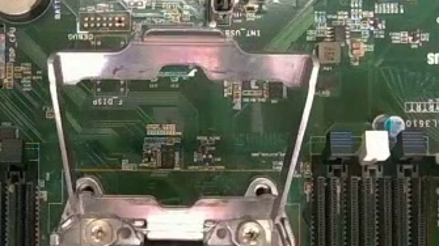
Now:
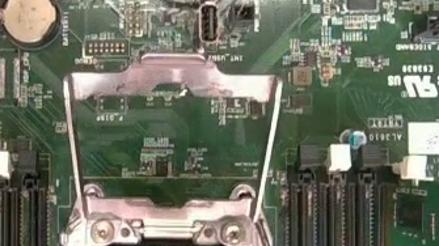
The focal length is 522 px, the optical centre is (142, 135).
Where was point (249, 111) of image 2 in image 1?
[268, 94]
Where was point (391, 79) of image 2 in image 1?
[431, 56]
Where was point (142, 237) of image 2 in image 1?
[145, 238]
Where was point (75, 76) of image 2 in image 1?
[68, 53]
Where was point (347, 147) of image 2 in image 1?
[385, 134]
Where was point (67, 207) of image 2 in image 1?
[59, 204]
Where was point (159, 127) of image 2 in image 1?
[164, 112]
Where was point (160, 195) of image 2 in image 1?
[166, 190]
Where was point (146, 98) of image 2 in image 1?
[149, 79]
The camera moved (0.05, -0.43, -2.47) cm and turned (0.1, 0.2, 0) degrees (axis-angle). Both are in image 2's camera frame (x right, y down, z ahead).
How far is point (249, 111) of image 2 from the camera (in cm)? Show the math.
In image 1: (268, 94)
Lens distortion: small
With the camera's turn undone = (268, 94) rotated by (-0.1, -0.2, 0) degrees = (266, 95)
Parallax in x = 266 − 249 = 17 px
Pixels from centre = 266 − 142 = 124 px
Depth = (focal length × move right − pixels from centre × move ahead) ÷ parallax = (522 × 0.05 − 124 × (-2.47)) ÷ 17 = (26.1 − (-306.28)) ÷ 17 = 332.38 ÷ 17 = 19.6 cm
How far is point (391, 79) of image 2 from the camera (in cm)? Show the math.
In image 1: (431, 56)
Lens distortion: small
With the camera's turn undone = (431, 56) rotated by (-0.1, -0.2, 0) degrees = (429, 57)
Parallax in x = 429 − 391 = 38 px
Pixels from centre = 429 − 142 = 287 px
Depth = (focal length × move right − pixels from centre × move ahead) ÷ parallax = (522 × 0.05 − 287 × (-2.47)) ÷ 38 = (26.1 − (-708.89)) ÷ 38 = 734.99 ÷ 38 = 19.3 cm
